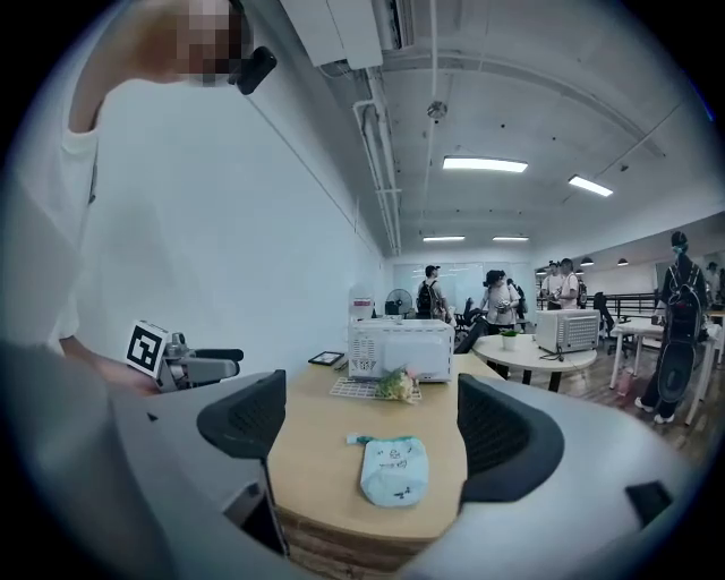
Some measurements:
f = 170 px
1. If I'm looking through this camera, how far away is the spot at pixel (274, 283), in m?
Somewhere near 0.873 m.
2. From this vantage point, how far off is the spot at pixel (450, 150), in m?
Approximately 2.307 m.
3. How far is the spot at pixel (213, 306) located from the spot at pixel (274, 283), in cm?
They're about 37.4 cm apart.
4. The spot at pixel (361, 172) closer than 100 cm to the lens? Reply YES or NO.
NO.
